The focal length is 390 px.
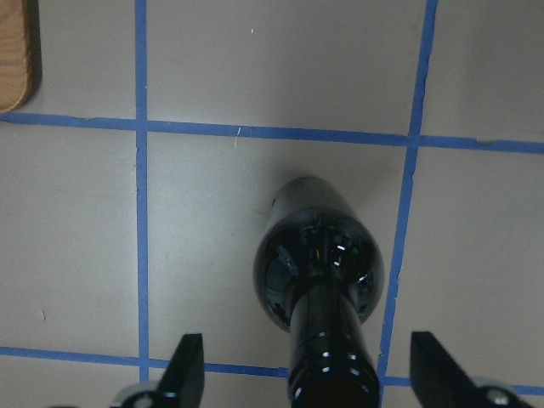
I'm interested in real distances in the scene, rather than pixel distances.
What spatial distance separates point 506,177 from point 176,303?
328mm

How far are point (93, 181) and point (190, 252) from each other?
0.365 ft

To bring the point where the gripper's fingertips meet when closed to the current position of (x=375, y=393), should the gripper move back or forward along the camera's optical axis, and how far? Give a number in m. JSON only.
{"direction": "back", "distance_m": 0.044}

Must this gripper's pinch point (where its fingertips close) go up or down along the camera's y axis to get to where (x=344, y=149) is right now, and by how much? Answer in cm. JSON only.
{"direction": "up", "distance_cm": 10.6}

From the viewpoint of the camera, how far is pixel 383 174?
352mm

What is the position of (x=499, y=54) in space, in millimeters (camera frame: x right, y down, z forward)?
(186, -124, 327)

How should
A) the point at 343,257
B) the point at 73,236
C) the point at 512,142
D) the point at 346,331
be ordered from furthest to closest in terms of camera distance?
1. the point at 73,236
2. the point at 512,142
3. the point at 343,257
4. the point at 346,331

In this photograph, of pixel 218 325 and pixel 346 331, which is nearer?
pixel 346 331

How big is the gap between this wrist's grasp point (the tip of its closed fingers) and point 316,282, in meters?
0.03

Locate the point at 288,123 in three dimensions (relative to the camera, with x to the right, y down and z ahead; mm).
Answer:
(11, -70, 346)

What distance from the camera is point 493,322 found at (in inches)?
14.83

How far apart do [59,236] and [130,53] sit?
18.5cm

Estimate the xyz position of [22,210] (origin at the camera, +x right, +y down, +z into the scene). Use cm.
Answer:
(-24.2, 0.7, 37.4)

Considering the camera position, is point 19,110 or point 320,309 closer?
point 320,309

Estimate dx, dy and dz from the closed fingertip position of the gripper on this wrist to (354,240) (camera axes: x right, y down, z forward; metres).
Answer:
(0.029, -0.039, 0.042)

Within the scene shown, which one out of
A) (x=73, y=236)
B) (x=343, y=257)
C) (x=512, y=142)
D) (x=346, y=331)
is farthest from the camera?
(x=73, y=236)

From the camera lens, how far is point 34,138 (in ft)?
1.18

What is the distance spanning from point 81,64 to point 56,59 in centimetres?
2.2

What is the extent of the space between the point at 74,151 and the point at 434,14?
1.100ft

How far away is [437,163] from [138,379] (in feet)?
1.19

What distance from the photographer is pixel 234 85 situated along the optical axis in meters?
0.34

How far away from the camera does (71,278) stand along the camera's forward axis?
0.39 meters

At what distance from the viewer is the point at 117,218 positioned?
1.219ft

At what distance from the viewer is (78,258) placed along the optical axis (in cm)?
38.2

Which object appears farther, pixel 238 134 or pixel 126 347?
pixel 126 347

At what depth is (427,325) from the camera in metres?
0.38

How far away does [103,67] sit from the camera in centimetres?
34.3
